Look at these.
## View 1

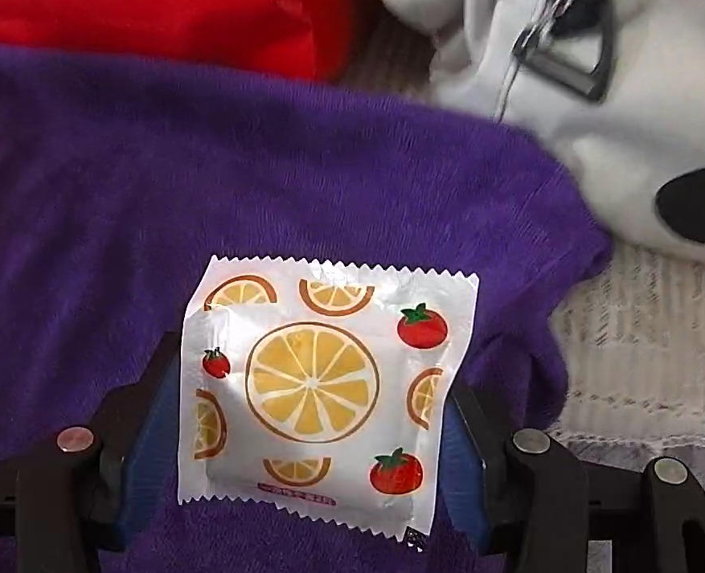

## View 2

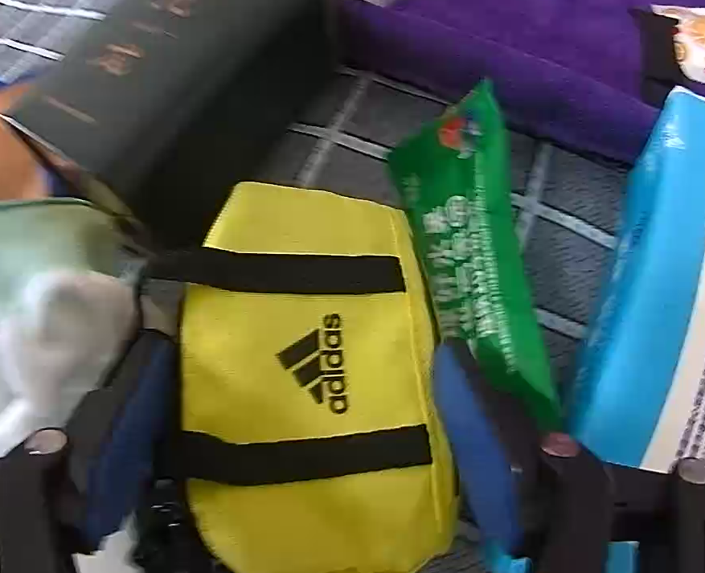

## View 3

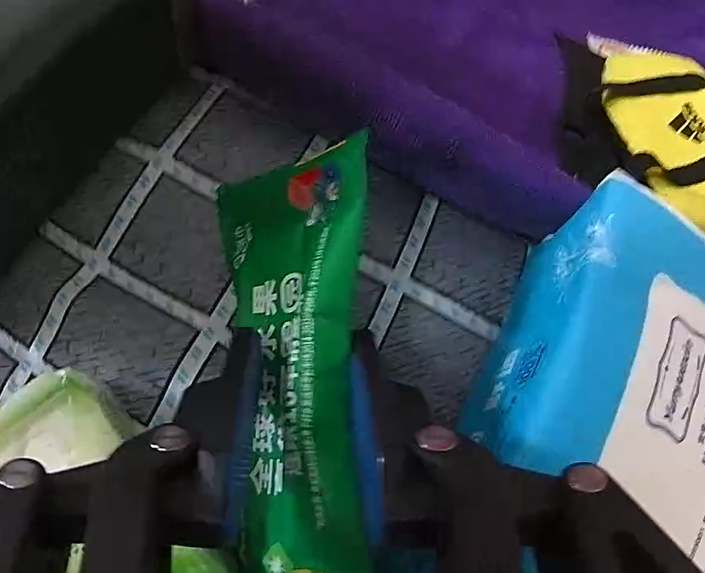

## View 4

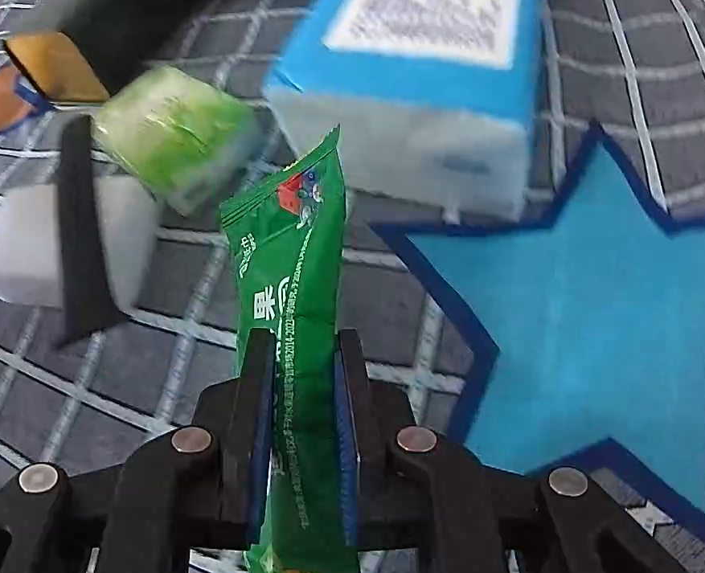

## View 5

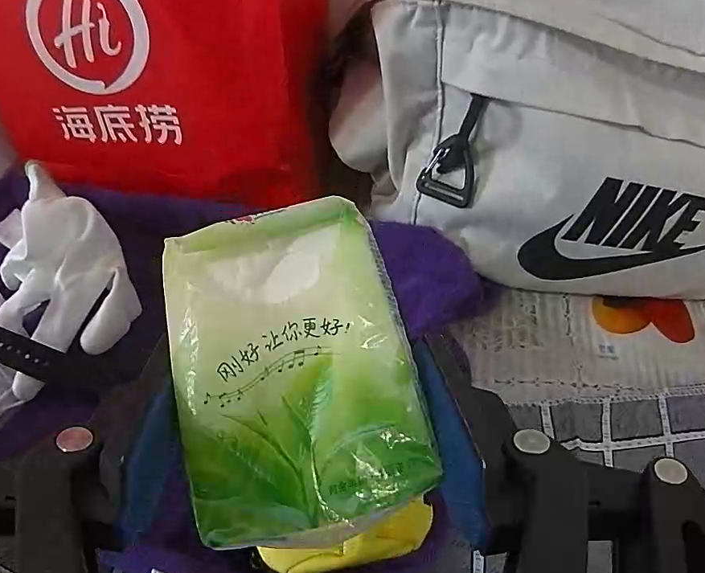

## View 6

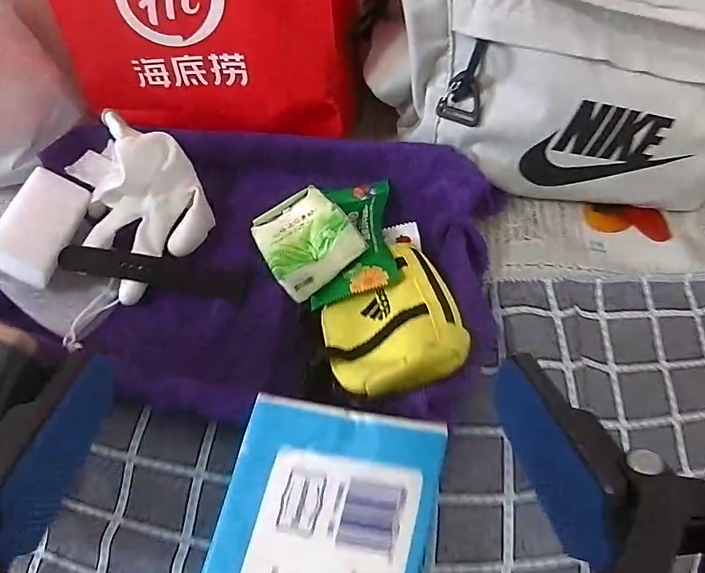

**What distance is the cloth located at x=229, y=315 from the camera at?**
about 0.308 metres

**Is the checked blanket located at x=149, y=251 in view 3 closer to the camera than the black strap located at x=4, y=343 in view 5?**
yes

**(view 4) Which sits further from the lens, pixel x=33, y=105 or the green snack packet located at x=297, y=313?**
pixel x=33, y=105

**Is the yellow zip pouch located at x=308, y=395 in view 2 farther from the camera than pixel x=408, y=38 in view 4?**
no

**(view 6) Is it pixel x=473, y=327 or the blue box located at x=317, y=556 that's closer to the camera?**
the blue box located at x=317, y=556

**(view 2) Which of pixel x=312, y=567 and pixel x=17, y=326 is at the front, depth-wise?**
pixel x=312, y=567

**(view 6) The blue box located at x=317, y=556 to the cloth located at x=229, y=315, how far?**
about 0.170 metres

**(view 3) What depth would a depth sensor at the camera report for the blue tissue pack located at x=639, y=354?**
about 0.097 metres

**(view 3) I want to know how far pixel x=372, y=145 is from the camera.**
about 0.150 metres

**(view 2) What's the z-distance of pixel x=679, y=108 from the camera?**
about 0.128 metres

